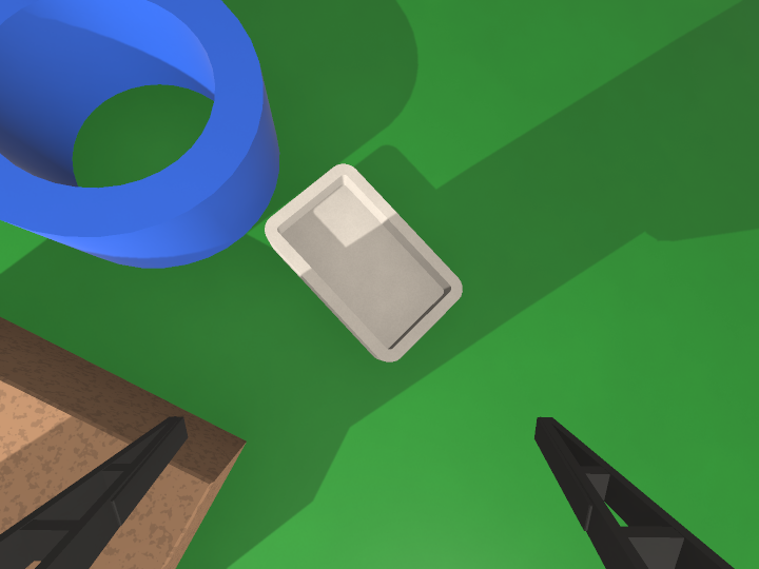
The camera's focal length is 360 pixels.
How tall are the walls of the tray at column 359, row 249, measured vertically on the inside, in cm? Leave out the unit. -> 1
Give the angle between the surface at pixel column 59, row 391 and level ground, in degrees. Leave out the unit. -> 90
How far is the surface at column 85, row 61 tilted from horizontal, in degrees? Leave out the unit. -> 90
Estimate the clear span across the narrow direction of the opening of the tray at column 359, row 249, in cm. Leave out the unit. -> 4
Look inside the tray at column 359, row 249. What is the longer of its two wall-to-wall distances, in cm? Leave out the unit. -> 7
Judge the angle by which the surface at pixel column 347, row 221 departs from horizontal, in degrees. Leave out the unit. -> 0
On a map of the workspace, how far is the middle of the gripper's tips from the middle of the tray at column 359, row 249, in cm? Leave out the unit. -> 6
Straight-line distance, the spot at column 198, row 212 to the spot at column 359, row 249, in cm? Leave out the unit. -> 7
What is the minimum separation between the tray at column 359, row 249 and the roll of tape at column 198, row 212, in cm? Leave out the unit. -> 1
